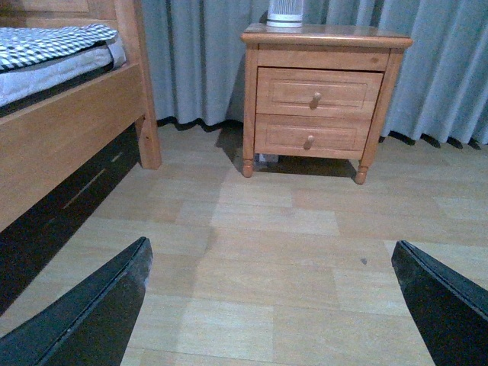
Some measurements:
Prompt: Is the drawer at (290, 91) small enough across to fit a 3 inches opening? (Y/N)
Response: N

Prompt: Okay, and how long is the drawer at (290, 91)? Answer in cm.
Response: 35.8

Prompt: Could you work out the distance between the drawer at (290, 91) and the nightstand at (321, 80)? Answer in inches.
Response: 3.7

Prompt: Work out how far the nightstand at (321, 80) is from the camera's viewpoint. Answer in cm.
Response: 89.2

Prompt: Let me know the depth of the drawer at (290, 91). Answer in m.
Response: 0.913

